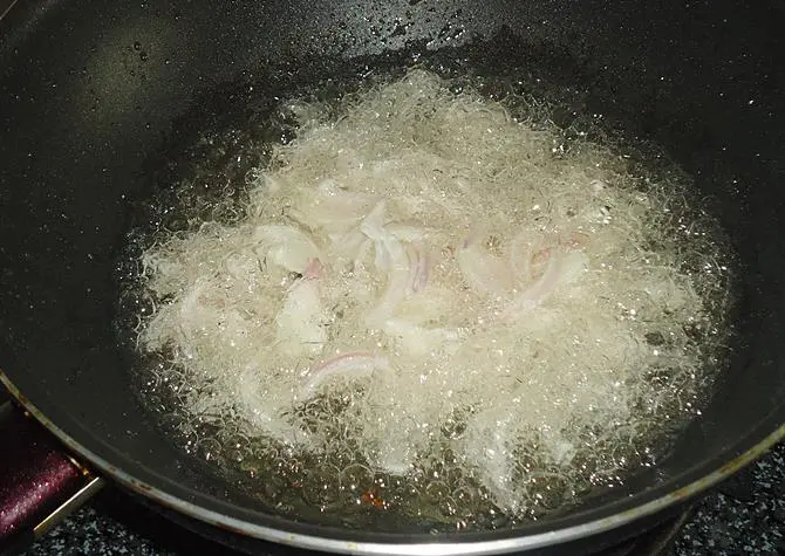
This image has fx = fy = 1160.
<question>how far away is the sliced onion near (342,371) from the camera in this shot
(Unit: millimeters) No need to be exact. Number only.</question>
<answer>368</answer>
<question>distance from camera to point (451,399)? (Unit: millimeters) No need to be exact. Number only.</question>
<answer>363</answer>
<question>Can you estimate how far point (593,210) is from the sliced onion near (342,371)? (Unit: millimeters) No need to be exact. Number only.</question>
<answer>108</answer>
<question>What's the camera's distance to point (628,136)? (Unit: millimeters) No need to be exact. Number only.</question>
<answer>430</answer>
